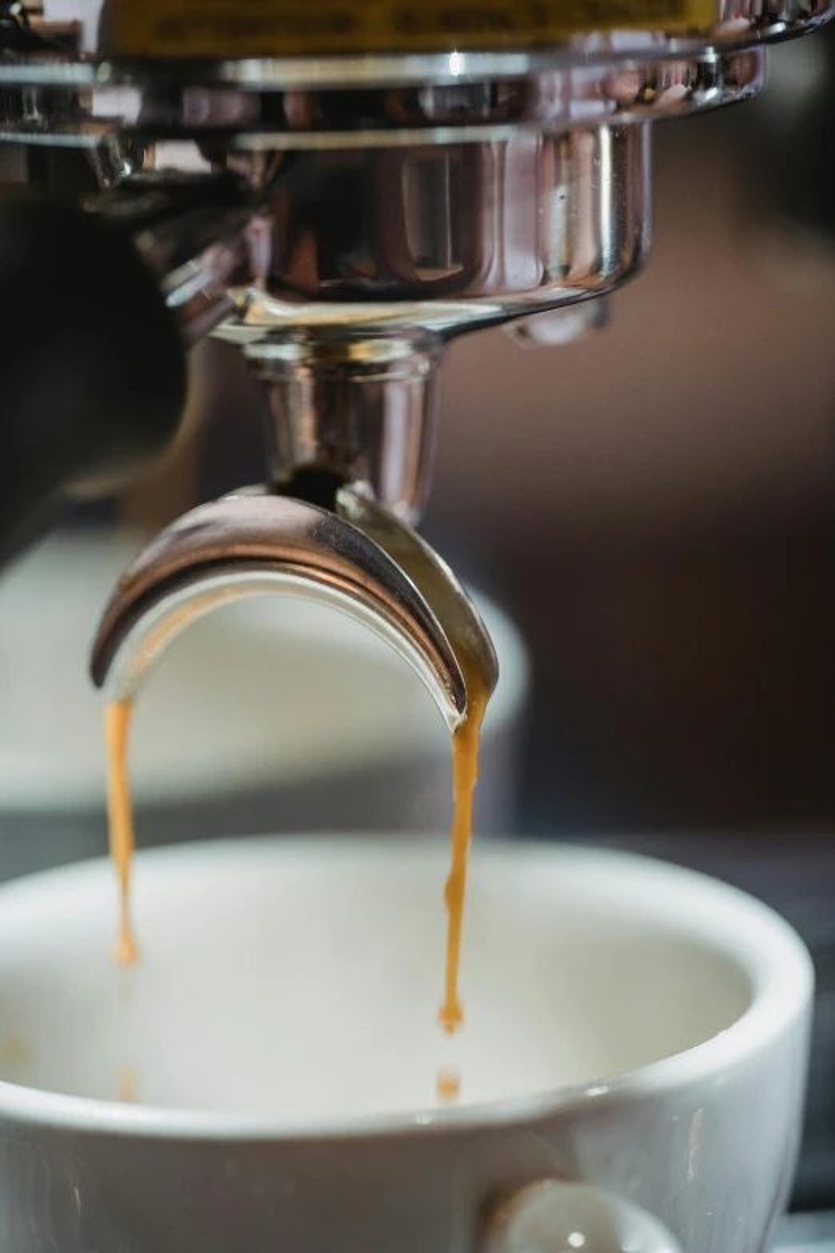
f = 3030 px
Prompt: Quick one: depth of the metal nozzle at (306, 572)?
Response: 14.5 inches

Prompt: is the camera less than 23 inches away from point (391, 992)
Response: Yes

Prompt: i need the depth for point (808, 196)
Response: 21.6 inches

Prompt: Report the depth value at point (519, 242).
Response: 14.1 inches

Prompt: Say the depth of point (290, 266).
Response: 13.9 inches

